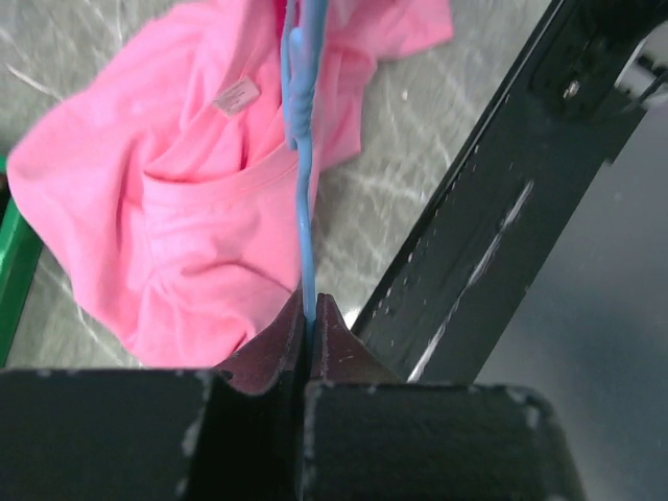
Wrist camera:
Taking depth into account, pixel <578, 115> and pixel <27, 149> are 0.477 meters apart.
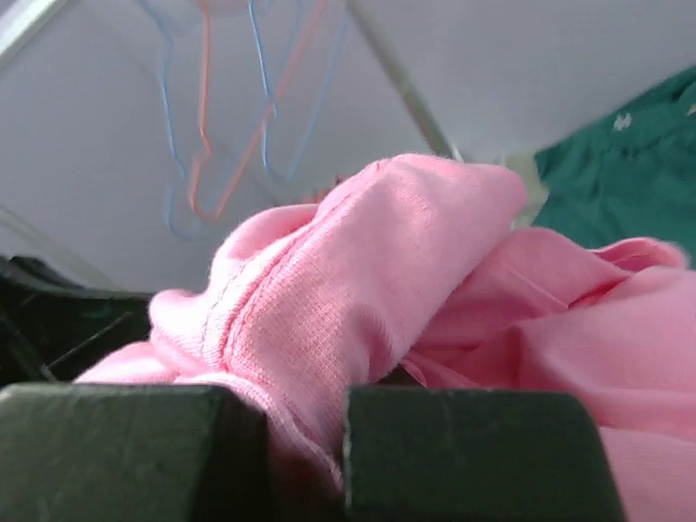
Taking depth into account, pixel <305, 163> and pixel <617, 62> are 0.622 meters apart.
